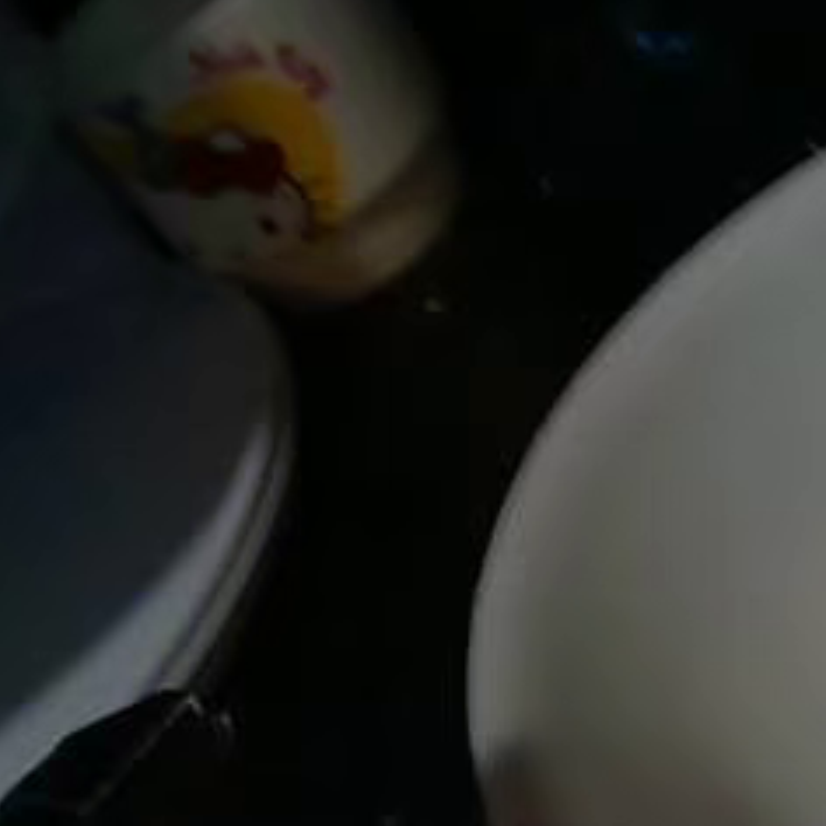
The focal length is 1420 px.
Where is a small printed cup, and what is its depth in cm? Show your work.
Location: (250, 78)
Endpoints: (128, 187), (410, 31)
Apparent size = √((410 - 128)² + (187 - 31)²) = 322 px
Real size ≈ 7.7 cm
Distance from the camera = focal length · real size / apparent size = 1420 · 7.7 / 322 = 34.0 cm
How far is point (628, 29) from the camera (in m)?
0.382
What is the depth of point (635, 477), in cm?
18.7
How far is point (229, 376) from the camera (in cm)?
32.5
